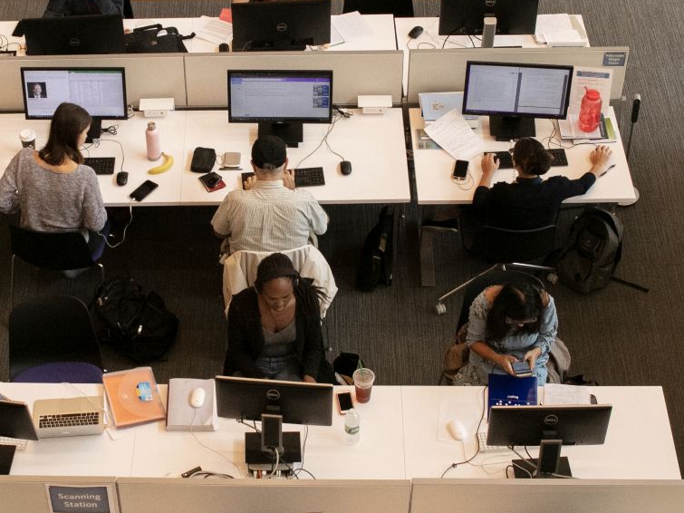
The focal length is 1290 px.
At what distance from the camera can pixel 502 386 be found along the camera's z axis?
4736 mm

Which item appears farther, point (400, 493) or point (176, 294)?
point (176, 294)

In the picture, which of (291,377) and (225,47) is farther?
(225,47)

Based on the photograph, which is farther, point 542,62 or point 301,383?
point 542,62

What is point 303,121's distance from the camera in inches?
244

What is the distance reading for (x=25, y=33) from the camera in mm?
6198

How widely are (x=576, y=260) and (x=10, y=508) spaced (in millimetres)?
2855

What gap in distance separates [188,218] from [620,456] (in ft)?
9.46

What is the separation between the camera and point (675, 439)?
17.9ft

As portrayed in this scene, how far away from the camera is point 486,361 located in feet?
16.1

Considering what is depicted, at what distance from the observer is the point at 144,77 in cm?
625

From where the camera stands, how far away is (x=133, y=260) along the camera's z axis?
6.43 meters

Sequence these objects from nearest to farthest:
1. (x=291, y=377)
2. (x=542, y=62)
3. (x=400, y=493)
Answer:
(x=400, y=493) < (x=291, y=377) < (x=542, y=62)

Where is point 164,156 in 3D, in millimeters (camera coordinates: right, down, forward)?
(-799, -453, 6084)

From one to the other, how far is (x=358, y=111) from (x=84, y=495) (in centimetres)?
264

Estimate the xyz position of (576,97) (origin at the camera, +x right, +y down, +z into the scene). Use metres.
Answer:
(1.12, -0.76, 6.10)

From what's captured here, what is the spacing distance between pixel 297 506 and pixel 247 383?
45 cm

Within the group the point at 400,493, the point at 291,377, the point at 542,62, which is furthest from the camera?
the point at 542,62

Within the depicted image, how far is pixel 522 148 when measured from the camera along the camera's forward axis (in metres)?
5.56

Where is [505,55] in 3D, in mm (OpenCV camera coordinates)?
(780, -957, 6165)

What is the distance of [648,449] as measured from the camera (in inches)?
179

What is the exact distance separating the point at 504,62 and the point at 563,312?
1.20 metres

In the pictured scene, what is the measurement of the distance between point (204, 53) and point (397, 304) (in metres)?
1.48
